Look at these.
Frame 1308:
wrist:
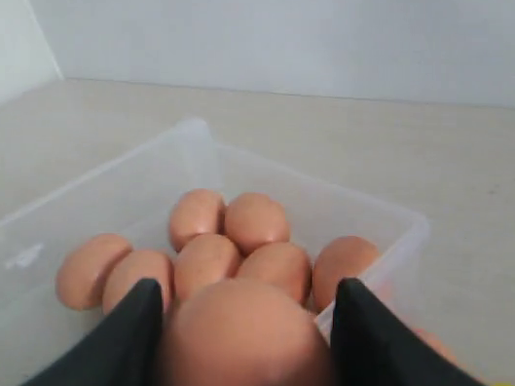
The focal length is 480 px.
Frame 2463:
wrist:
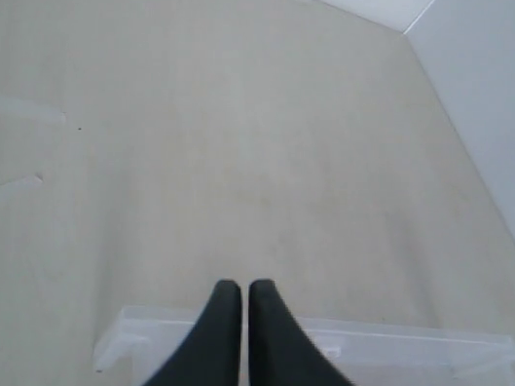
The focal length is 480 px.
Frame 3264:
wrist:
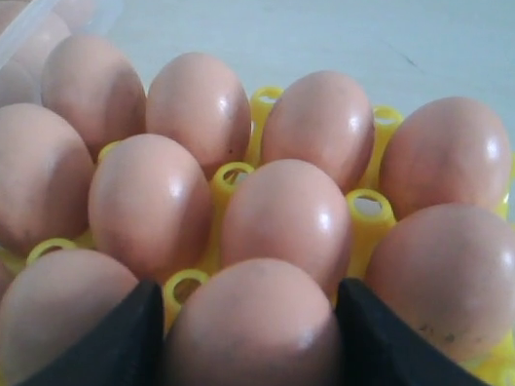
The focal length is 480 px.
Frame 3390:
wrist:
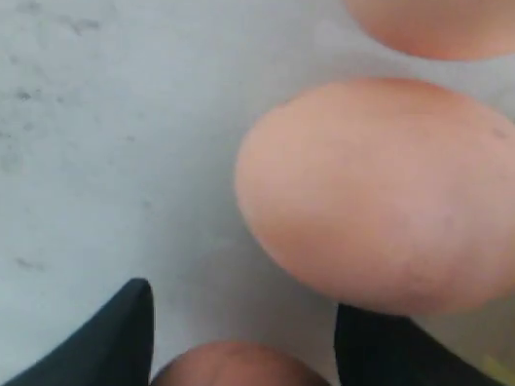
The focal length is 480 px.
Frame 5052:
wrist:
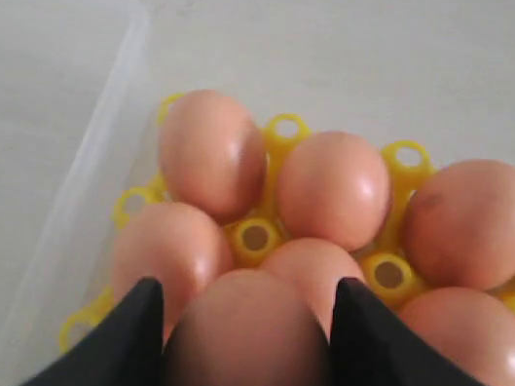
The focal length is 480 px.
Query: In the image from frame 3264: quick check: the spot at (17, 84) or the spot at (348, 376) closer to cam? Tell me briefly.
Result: Looks like the spot at (348, 376).
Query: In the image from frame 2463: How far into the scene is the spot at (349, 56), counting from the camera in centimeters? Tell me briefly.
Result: Roughly 76 centimeters from the viewpoint.
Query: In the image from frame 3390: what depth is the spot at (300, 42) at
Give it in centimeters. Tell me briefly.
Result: Approximately 11 centimeters.
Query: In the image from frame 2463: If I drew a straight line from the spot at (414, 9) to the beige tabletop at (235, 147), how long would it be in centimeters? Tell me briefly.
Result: My estimate is 55 centimeters.
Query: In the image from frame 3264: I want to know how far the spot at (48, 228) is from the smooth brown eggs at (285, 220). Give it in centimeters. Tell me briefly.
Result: It's about 8 centimeters.
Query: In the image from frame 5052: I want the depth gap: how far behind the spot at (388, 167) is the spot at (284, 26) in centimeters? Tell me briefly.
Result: 9 centimeters more distance.
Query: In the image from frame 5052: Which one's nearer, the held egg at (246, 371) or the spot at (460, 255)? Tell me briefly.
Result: The held egg at (246, 371) is closer to the camera.
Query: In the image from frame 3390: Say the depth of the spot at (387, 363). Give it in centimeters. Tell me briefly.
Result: I'd estimate 9 centimeters.
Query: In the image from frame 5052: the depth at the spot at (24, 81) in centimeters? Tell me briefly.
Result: It's 25 centimeters away.
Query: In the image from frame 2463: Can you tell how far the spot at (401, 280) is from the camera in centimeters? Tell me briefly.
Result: 51 centimeters.
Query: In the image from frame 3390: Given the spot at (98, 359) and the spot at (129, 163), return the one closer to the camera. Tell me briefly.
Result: The spot at (98, 359) is closest.
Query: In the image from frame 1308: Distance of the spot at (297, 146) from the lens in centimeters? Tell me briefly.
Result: About 50 centimeters.
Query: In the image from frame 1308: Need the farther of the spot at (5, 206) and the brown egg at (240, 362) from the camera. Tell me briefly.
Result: The spot at (5, 206) is further away.
